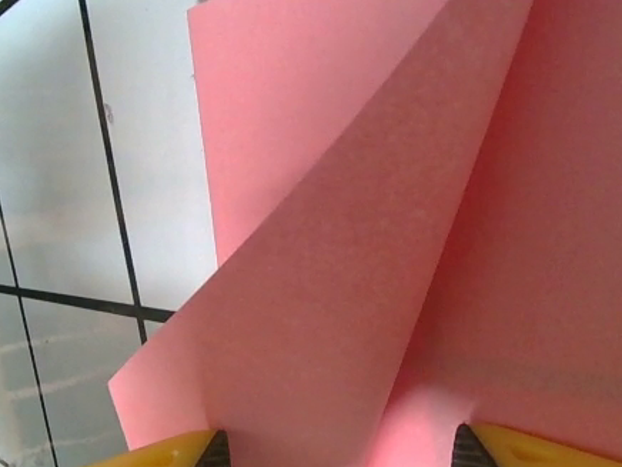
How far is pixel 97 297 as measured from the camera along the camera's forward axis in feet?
0.595

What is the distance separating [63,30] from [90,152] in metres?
0.035

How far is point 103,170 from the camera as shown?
163mm

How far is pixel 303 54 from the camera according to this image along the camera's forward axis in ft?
0.335

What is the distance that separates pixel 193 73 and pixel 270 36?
2.6 cm

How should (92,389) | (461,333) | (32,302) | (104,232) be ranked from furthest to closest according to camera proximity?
1. (32,302)
2. (92,389)
3. (104,232)
4. (461,333)

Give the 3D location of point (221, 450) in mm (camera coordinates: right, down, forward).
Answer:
(-15, 36, 92)

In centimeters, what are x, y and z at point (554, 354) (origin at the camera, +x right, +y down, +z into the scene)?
(3.5, 1.7, 7.9)

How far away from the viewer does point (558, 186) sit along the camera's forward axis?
0.074m

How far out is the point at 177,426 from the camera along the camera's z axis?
0.341ft

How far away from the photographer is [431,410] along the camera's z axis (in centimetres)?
9.6

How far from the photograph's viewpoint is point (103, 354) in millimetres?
187

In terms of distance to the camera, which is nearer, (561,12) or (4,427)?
(561,12)

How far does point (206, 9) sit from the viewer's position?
0.118 metres

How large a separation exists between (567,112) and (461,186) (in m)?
0.017

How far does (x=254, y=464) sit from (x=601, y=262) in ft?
0.228

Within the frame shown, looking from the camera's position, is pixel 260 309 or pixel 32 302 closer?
pixel 260 309

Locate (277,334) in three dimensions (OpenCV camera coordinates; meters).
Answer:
(-0.006, 0.017, 0.094)

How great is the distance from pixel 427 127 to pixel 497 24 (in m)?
0.016

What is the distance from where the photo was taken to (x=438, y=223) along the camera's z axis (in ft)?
0.273

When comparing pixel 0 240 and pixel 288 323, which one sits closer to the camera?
pixel 288 323

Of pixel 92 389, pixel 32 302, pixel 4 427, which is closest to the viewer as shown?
pixel 92 389
